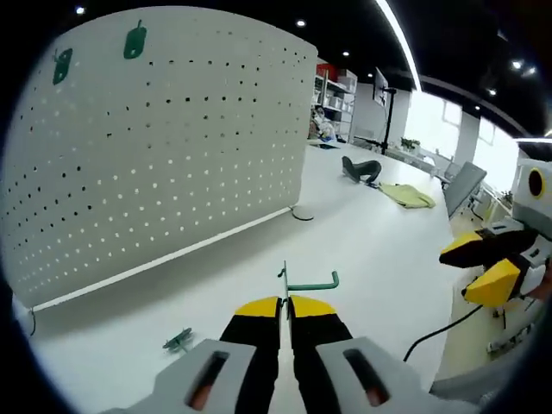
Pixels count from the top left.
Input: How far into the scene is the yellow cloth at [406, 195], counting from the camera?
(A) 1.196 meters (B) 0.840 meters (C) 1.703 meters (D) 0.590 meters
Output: D
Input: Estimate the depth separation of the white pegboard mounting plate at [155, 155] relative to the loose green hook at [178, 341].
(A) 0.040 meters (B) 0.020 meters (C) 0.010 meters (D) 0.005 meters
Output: A
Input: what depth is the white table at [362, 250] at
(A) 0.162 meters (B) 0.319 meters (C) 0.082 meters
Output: B
